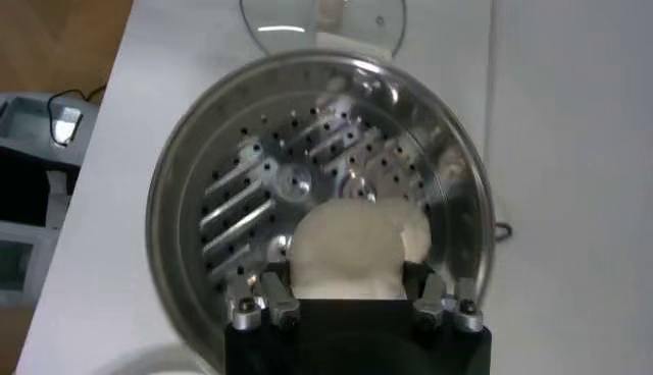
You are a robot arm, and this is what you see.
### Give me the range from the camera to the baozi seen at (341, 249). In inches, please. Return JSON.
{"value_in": 9.1}

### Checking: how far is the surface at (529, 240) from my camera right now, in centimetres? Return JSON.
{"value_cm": 54.8}

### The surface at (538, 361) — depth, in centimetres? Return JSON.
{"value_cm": 51.1}

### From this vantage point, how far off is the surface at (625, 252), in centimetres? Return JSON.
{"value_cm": 57.6}

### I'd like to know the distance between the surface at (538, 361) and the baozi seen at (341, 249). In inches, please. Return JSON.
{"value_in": 18.6}

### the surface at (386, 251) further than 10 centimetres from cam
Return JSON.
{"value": true}

